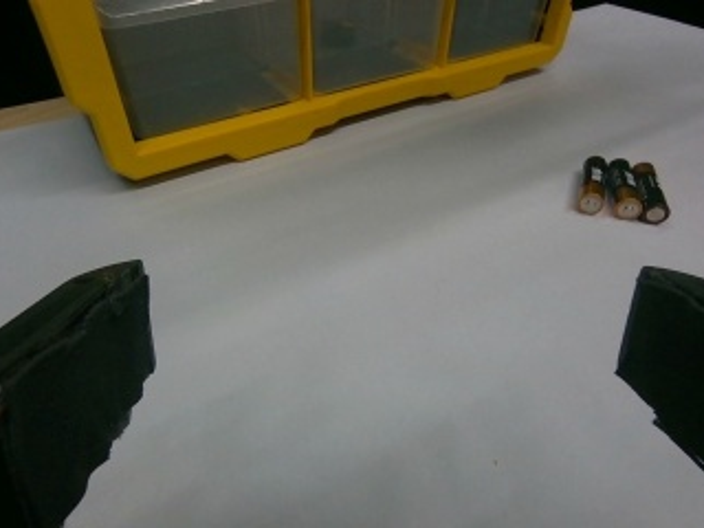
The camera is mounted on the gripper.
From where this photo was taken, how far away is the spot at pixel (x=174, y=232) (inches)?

About 10.1 in.

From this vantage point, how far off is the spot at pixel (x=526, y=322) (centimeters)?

About 21.9 cm.

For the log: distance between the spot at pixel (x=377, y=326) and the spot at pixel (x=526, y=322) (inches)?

About 2.7 in.

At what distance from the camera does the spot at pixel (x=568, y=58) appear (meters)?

About 0.476 m.

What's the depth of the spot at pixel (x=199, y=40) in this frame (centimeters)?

About 26.5 cm.

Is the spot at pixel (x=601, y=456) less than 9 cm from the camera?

No.

